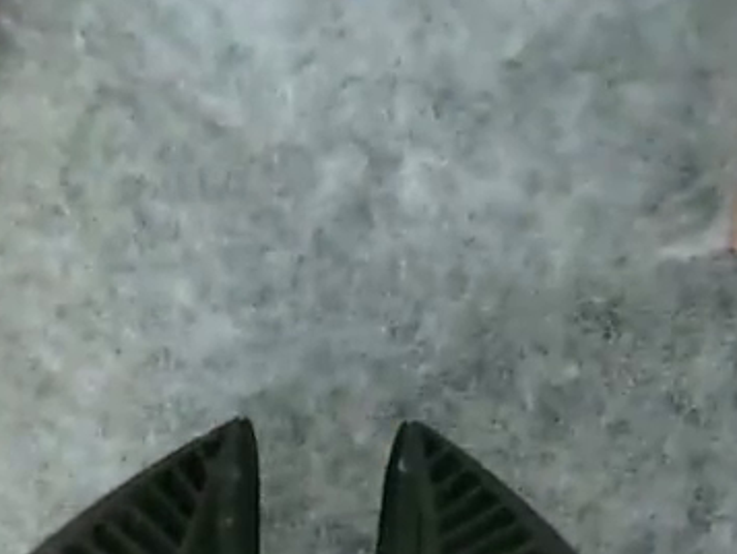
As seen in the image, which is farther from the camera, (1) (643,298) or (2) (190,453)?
(1) (643,298)

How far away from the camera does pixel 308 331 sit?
0.451 ft

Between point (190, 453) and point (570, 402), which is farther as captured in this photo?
point (570, 402)

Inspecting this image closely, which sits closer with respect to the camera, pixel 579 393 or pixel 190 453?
pixel 190 453

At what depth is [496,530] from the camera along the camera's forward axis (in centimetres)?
10.7

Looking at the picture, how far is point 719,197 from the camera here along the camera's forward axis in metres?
0.151

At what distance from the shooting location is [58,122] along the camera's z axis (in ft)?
0.424

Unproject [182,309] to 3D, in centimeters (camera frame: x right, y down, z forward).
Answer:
(-2.7, 0.5, 13.4)

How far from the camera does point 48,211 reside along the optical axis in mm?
129

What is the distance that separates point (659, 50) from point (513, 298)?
44mm

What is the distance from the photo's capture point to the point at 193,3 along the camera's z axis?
13.3 cm

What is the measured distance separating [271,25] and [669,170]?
65 millimetres

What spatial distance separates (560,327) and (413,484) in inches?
1.65

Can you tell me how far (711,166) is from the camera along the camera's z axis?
150mm

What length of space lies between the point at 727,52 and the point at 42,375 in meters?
0.114

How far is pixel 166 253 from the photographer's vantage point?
133mm

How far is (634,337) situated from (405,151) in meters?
0.046

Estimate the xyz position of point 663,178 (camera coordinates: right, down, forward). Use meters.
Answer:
(0.045, -0.015, 0.148)

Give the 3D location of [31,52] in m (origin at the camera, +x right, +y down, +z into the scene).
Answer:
(-0.047, -0.031, 0.128)

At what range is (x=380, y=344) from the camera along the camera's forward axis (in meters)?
0.140
